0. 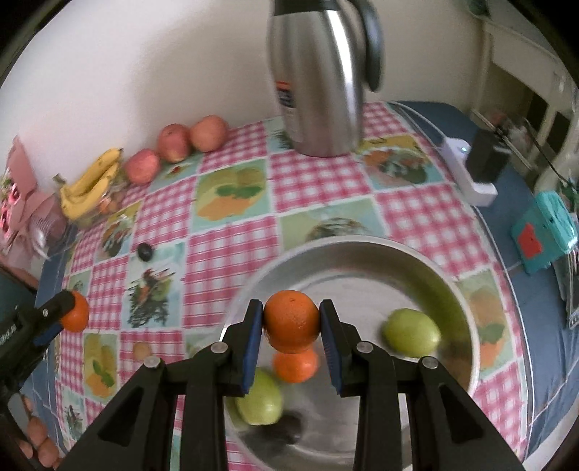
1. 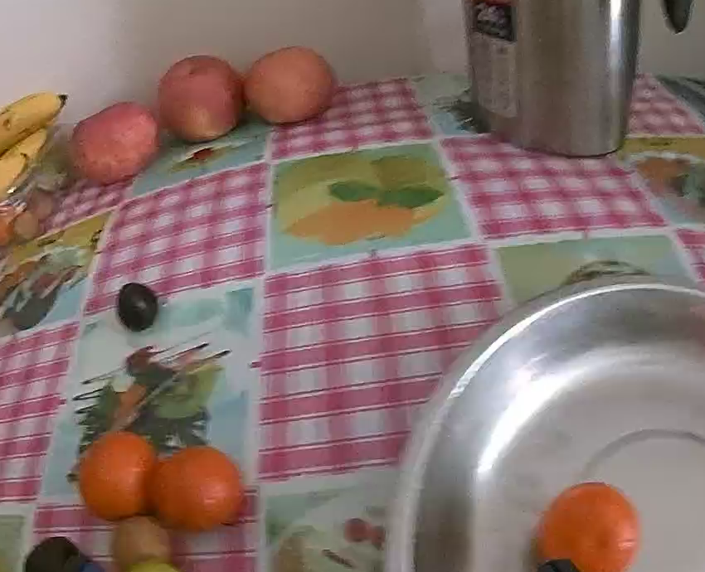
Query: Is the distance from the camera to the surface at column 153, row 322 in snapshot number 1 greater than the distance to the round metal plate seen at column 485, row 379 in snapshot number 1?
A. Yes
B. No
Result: A.
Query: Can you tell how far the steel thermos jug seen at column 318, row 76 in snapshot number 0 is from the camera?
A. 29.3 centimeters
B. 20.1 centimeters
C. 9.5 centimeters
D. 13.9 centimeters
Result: B.
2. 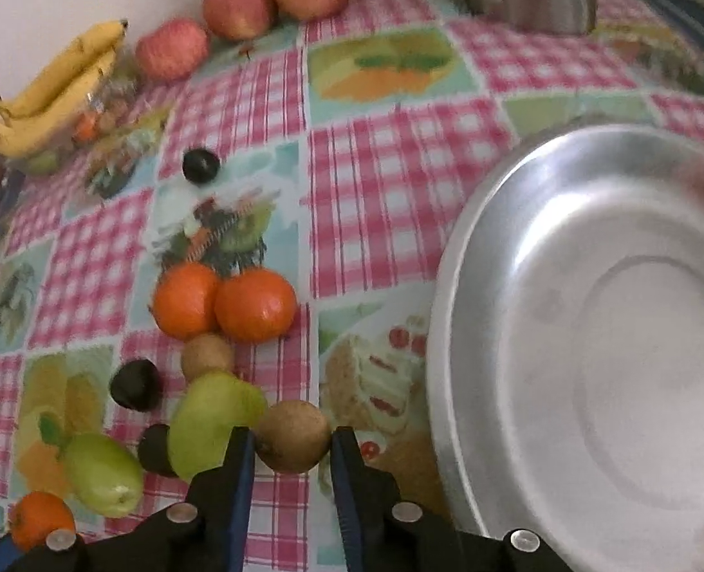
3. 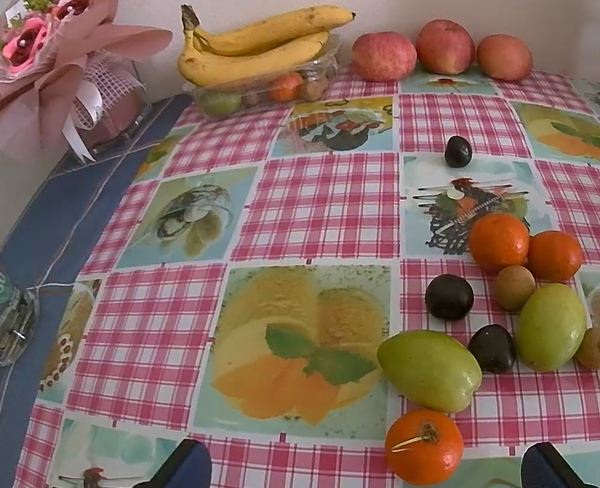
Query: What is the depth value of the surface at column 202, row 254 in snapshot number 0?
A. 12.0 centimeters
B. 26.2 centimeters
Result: B.
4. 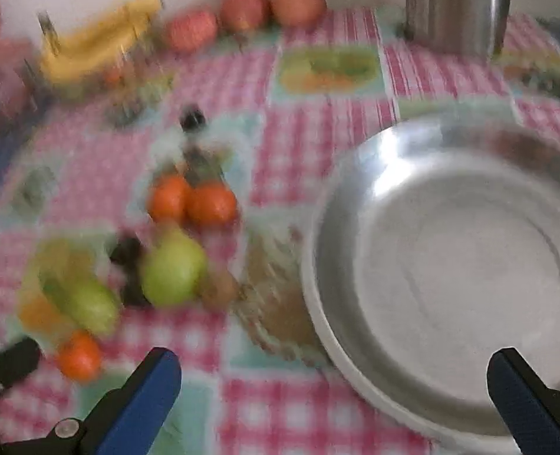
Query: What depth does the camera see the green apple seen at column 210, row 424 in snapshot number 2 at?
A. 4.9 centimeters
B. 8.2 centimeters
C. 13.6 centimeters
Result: C.
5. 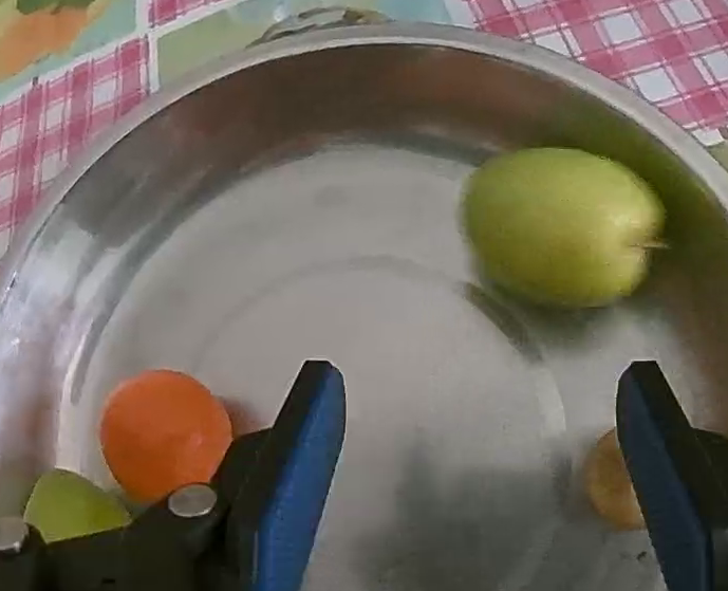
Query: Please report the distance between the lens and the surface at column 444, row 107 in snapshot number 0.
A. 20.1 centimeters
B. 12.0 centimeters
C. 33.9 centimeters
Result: C.
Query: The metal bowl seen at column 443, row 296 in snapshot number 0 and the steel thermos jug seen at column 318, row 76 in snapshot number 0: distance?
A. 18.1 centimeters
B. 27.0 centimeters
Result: B.
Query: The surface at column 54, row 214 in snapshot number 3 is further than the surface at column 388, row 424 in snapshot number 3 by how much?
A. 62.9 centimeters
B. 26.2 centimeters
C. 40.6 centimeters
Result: B.
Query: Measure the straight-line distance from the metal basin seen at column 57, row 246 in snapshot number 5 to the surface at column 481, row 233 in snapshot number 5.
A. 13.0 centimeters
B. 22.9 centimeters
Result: A.
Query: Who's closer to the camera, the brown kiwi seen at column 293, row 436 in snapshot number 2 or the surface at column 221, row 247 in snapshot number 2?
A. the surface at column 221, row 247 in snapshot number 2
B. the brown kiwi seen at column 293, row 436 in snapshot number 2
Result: B.
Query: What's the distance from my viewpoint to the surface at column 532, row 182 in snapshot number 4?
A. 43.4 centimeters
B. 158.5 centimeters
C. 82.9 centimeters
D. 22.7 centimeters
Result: D.
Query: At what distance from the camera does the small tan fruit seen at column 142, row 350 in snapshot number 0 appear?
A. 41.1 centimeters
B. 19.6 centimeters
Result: B.
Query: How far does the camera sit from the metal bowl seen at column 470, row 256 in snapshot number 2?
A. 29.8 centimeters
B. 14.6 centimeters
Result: B.
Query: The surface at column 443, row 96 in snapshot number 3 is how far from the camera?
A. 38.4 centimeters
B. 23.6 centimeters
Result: A.
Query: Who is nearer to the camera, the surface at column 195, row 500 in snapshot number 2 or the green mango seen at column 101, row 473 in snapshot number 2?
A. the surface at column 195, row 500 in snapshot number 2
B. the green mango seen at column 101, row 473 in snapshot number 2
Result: A.
